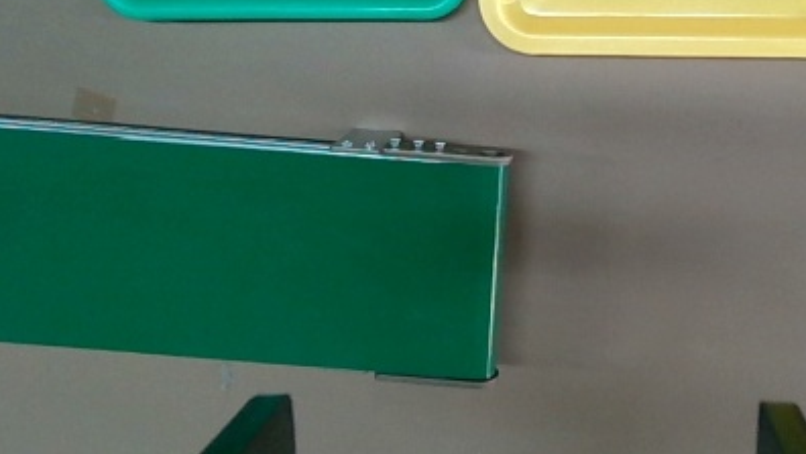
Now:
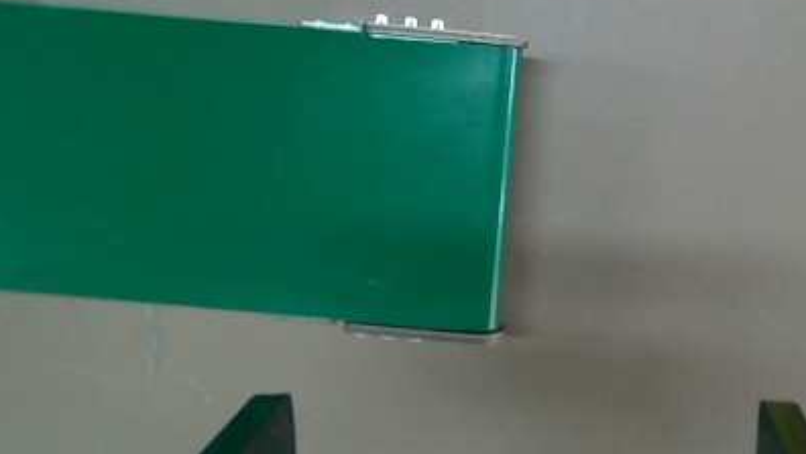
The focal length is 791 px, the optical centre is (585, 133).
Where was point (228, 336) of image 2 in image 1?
[282, 367]
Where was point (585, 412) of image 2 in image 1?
[565, 424]
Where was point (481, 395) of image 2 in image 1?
[483, 411]
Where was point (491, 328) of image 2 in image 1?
[488, 376]
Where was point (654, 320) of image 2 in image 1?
[620, 355]
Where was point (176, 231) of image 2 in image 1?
[241, 306]
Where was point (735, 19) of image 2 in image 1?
[685, 119]
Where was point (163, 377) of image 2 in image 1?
[232, 397]
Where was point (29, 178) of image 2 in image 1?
[127, 267]
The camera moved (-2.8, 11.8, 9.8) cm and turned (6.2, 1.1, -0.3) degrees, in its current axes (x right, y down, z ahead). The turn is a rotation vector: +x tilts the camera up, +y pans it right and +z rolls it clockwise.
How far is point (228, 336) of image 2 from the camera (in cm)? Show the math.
Same point in image 1: (282, 367)
Lens distortion: small
Without the rotation = (282, 367) rotated by (-6.2, -1.1, 0.3) degrees = (251, 464)
Shift in y = 464 - 336 = 128 px
Pixels from centre = 464 - 133 = 331 px
Depth = (focal length * move down - pixels from centre * move ahead) / shift = (791 * 11.8 - 331 * 9.8) / 128 = (9333.8 - 3243.8) / 128 = 6090 / 128 = 47.6 cm
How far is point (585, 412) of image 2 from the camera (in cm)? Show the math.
Same point in image 1: (565, 424)
Lens distortion: small
Without the rotation = (565, 424) rotated by (-6.2, -1.1, 0.3) degrees = (547, 526)
Shift in y = 526 - 412 = 114 px
Pixels from centre = 526 - 133 = 393 px
Depth = (focal length * move down - pixels from centre * move ahead) / shift = (791 * 11.8 - 393 * 9.8) / 114 = (9333.8 - 3851.4) / 114 = 5482.4 / 114 = 48.1 cm
